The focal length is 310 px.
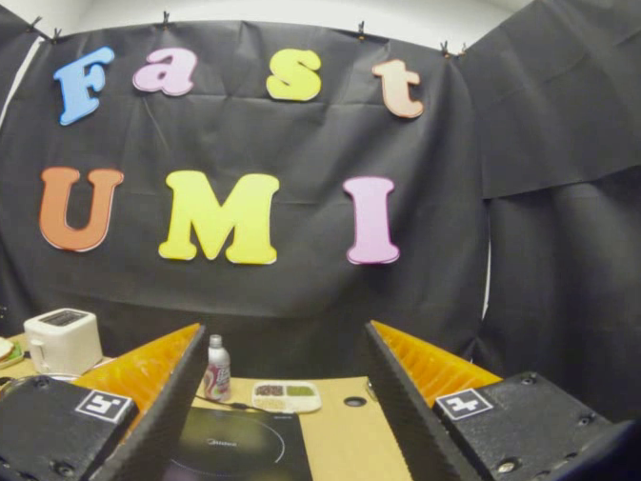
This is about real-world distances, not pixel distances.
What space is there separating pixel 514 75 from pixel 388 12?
2.984 feet

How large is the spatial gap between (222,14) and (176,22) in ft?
0.736

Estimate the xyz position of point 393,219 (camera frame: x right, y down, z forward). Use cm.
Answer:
(24.2, -7.4, 98.3)

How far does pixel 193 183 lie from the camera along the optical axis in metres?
0.890

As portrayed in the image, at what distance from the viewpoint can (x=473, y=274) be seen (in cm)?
99.0

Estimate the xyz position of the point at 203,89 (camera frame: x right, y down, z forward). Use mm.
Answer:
(-413, -620, 924)

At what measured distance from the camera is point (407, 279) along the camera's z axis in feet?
3.237

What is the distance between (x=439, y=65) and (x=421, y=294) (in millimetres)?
1083

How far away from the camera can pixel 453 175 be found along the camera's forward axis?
1.022 meters

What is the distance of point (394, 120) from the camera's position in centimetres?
103.6

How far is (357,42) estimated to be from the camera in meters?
1.066

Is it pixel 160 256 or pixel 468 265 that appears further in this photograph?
pixel 468 265

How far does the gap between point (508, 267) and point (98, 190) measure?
139.3 cm

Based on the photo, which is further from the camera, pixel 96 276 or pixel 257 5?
pixel 257 5

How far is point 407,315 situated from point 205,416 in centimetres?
71.8

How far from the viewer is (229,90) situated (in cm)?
94.4

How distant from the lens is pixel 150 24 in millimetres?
848

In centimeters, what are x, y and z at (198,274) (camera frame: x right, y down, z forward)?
(-36.6, 12.5, 87.5)

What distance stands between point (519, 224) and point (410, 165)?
17.65 inches

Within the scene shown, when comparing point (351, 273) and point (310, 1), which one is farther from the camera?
point (310, 1)

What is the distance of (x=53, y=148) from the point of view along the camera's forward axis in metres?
0.741
